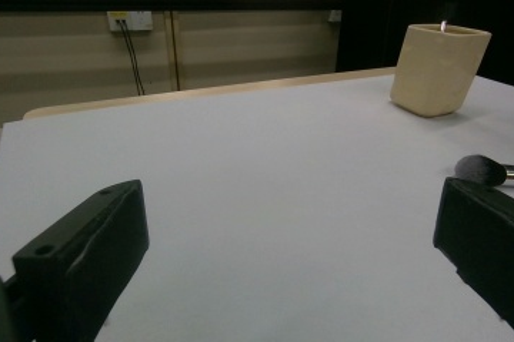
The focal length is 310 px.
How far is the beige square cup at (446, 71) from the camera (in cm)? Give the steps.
True size ≈ 9.7 cm
Edge pixels: (400, 57), (472, 79)
Apparent size = √((472 − 400)² + (79 − 57)²) = 75 px
Distance from the camera = focal length × true size ÷ apparent size = 310 × 9.7 ÷ 75 = 40.1 cm
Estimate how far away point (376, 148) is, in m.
0.348
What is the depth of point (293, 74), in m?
1.826
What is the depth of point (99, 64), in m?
1.311
